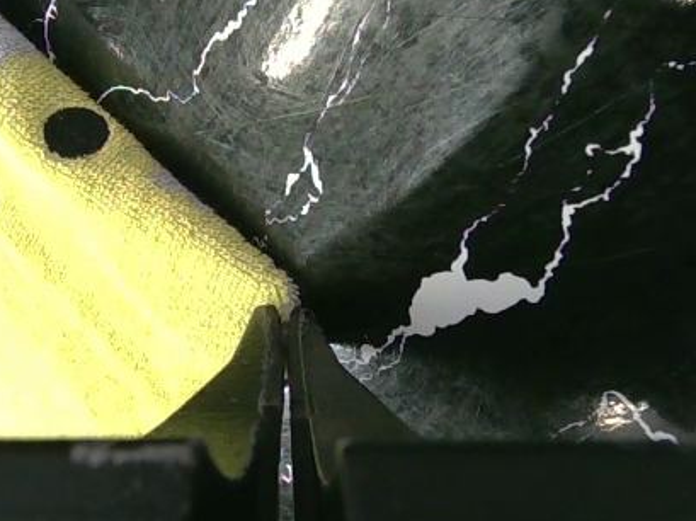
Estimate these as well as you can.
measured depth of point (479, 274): 0.12 meters
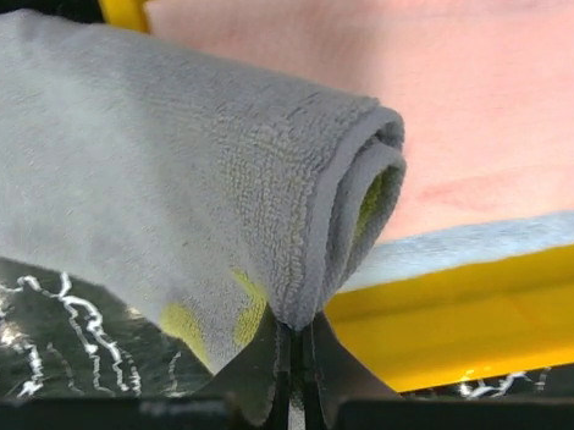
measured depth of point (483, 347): 0.27 meters
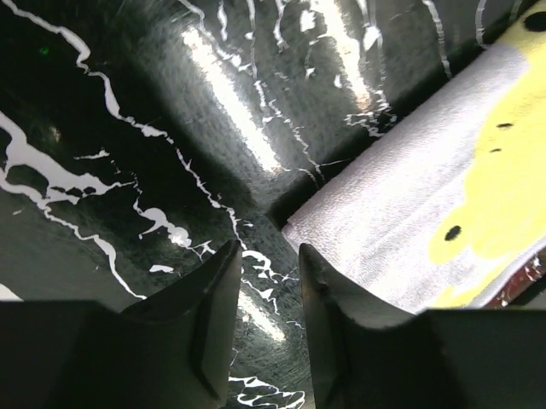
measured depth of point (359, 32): 0.15 meters
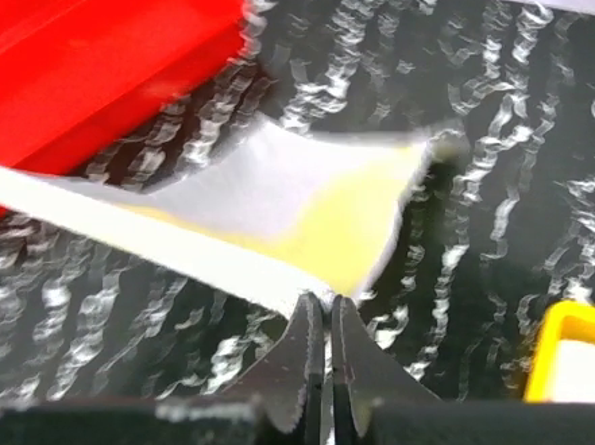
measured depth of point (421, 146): 0.59 meters
